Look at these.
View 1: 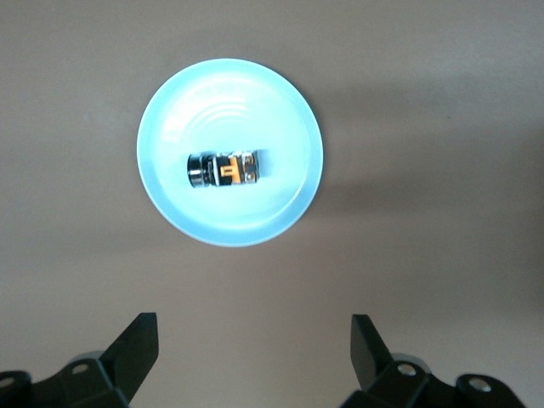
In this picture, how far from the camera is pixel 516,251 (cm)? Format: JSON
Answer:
{"result_cm": 36.8}
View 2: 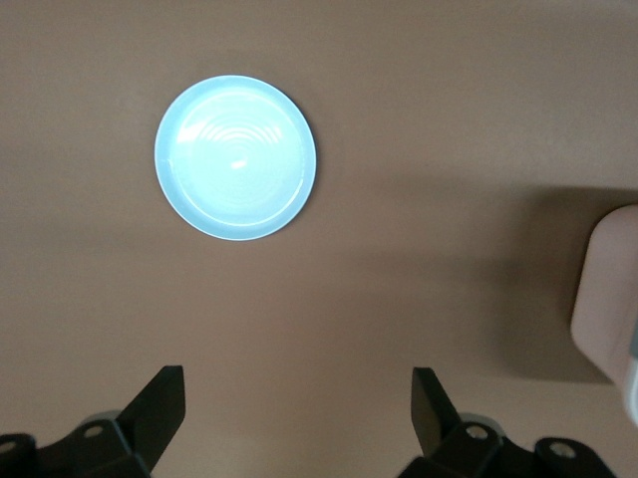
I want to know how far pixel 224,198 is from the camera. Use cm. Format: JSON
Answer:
{"result_cm": 46.5}
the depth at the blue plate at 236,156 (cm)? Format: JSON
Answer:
{"result_cm": 45.4}
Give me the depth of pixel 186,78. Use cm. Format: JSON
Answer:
{"result_cm": 43.9}
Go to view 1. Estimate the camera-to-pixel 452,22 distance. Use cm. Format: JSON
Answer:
{"result_cm": 30.4}
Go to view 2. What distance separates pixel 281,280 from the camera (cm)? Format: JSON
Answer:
{"result_cm": 49.2}
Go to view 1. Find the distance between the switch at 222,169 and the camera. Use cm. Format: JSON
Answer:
{"result_cm": 31.0}
